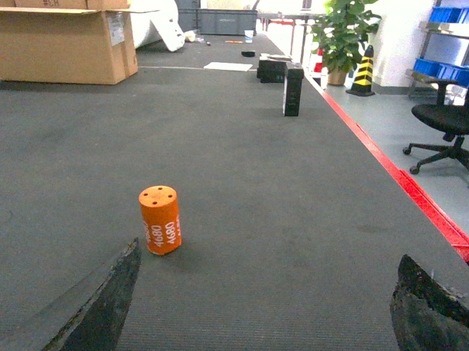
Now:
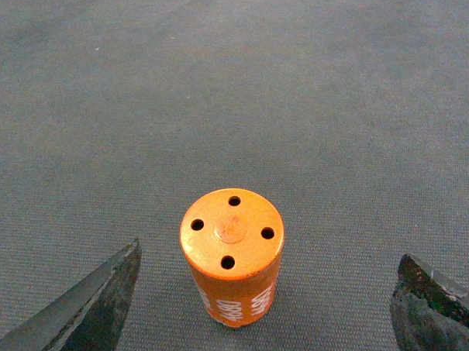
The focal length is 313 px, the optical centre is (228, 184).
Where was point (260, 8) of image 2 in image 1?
[196, 126]
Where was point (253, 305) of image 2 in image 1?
[166, 232]
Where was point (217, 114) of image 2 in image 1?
[163, 177]
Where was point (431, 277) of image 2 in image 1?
on the gripper
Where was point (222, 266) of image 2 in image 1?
[153, 204]
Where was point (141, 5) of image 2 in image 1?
[121, 121]
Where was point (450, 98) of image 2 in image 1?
[289, 170]
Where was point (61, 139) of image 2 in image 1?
[73, 188]
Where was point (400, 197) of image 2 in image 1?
[249, 209]
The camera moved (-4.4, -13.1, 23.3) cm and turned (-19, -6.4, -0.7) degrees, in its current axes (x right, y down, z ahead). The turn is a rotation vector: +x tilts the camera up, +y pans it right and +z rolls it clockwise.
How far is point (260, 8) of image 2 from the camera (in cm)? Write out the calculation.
Same point in image 1: (196, 126)
Lens distortion: small
Corrected for the turn = (196, 126) rotated by (19, 6.4, 0.7) degrees = (231, 7)
Parallax in x = 231 - 260 = -29 px
Pixels from centre = 231 - 228 = 3 px
Depth = (focal length * move right - pixels from centre * move ahead) / parallax = (313 * (-4.4) - 3 * 23.3) / (-29) = (-1377.2 - 69.9) / (-29) = -1447.1 / (-29) = 49.9 cm
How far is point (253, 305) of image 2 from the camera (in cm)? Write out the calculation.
Same point in image 1: (166, 232)
Lens distortion: small
Corrected for the turn = (166, 232) rotated by (19, 6.4, 0.7) degrees = (202, 127)
Parallax in y = 127 - 305 = -178 px
Pixels from centre = 127 - 184 = -57 px
Depth = (focal length * move down - pixels from centre * move ahead) / parallax = (313 * (-13.1) - (-57) * 23.3) / (-178) = (-4100.3 - (-1328.1)) / (-178) = -2772.2 / (-178) = 15.6 cm
